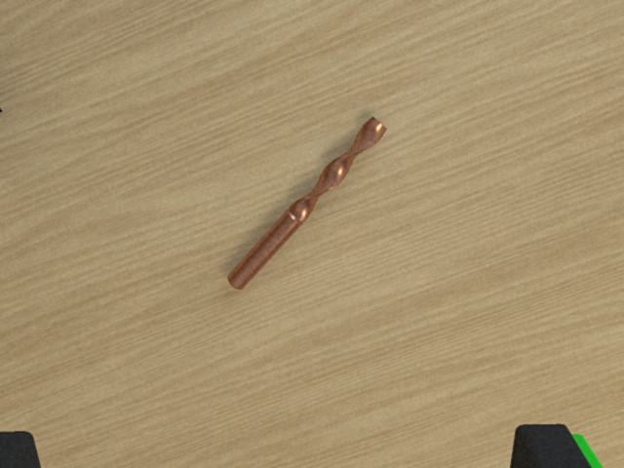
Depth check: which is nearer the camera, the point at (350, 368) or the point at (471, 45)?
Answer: the point at (471, 45)
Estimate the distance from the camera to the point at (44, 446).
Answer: 34.6 centimetres
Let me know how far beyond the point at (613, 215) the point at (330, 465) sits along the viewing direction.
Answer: 5.8 centimetres
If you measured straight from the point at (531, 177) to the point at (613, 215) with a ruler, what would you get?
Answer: 5.2 centimetres
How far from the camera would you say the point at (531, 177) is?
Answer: 29.3 centimetres
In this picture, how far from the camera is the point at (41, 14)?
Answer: 25.5 centimetres
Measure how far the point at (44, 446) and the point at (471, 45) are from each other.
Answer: 33.5 centimetres
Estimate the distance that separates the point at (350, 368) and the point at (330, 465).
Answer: 7.5 centimetres
